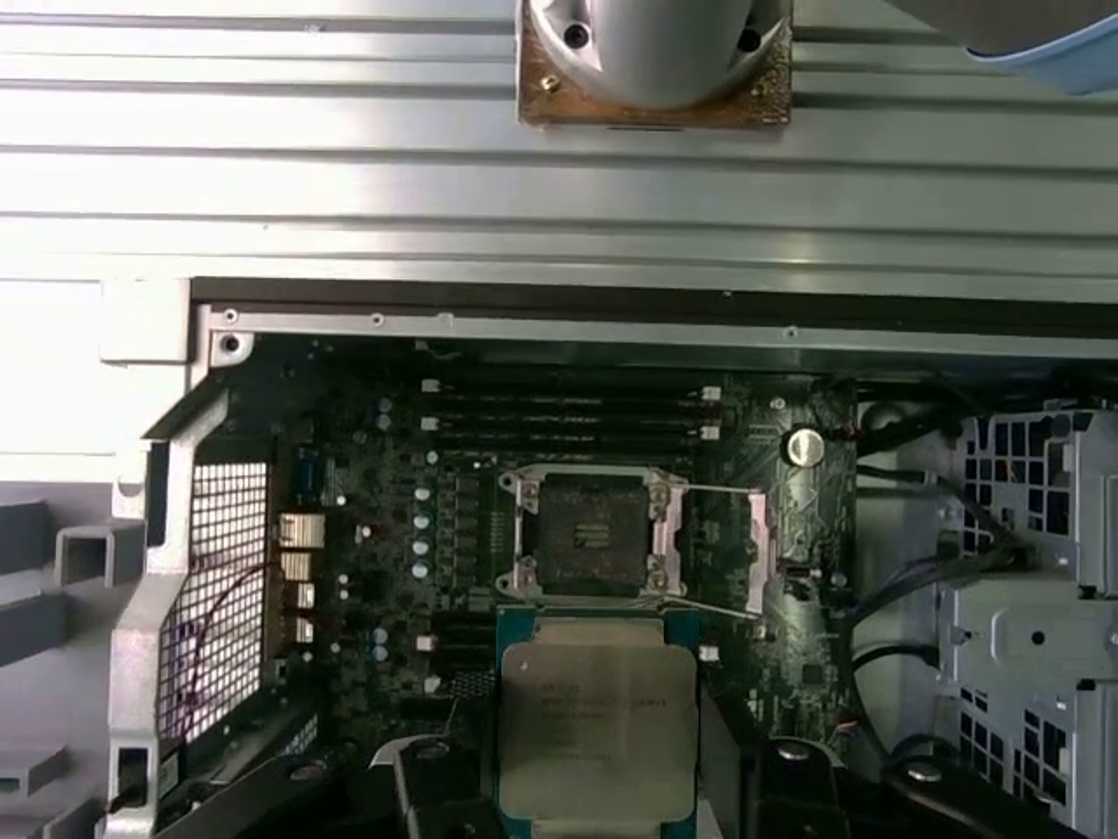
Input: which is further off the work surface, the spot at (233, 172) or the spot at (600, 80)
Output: the spot at (600, 80)
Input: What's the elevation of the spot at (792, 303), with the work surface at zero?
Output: 17.0 centimeters
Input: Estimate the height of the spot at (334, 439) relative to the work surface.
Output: 1.9 centimeters
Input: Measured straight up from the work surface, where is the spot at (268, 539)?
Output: 5.3 centimeters
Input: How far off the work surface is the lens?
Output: 39.6 centimeters
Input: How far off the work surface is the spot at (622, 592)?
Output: 1.8 centimeters
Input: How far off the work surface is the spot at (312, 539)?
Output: 4.6 centimeters
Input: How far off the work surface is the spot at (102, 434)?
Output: 0.0 centimeters
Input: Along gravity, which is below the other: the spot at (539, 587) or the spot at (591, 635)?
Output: the spot at (539, 587)
